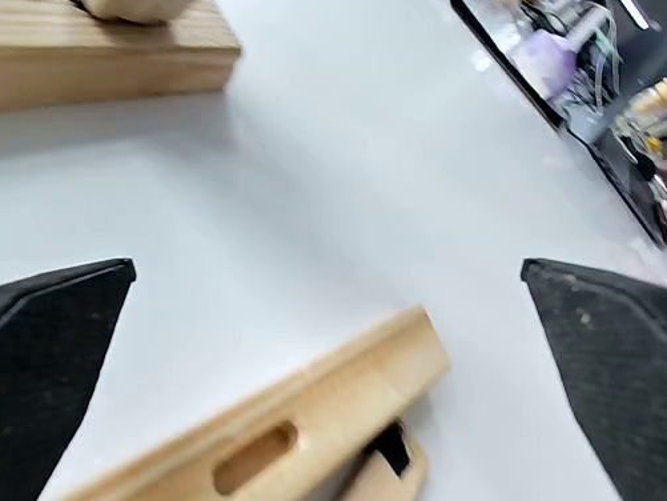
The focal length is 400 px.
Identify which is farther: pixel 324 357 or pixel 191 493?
pixel 324 357

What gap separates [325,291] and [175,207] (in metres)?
0.07

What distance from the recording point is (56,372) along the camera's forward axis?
2.86 inches

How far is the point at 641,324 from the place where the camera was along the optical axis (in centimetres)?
6.0

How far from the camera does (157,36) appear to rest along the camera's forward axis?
16.3 cm

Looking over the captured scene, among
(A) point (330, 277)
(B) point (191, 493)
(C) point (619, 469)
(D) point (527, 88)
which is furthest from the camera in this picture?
(D) point (527, 88)

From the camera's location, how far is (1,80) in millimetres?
132

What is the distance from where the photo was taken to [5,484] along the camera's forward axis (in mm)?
62

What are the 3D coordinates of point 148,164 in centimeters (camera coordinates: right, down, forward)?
(-7.4, -3.5, 16.4)

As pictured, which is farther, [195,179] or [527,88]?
[527,88]

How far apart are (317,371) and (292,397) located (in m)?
0.01

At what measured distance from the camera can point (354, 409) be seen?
141 millimetres

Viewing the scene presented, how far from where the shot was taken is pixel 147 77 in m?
0.17

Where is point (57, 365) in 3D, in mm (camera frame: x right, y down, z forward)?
(-49, 20, 73)

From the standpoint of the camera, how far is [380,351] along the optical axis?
6.37 inches

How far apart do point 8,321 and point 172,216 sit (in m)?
0.10

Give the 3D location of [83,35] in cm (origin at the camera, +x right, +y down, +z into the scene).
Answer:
(-8.7, -7.5, 14.2)

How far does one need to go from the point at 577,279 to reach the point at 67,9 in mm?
178

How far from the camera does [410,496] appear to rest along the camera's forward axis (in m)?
0.15

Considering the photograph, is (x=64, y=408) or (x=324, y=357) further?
(x=324, y=357)

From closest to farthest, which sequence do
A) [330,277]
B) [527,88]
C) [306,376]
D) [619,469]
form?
1. [619,469]
2. [306,376]
3. [330,277]
4. [527,88]
